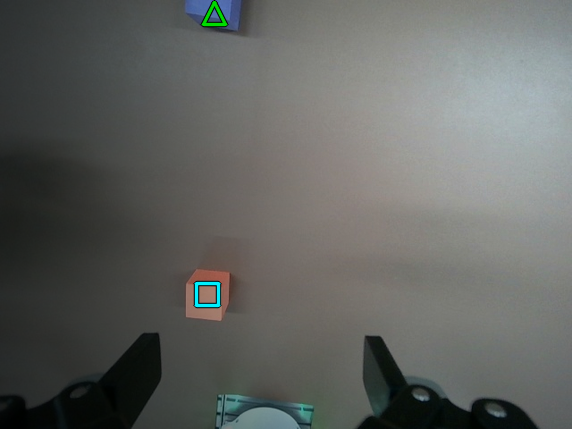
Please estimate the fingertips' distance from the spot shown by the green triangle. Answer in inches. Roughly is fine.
17
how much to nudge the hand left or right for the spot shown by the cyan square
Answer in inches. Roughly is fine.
5 to the left
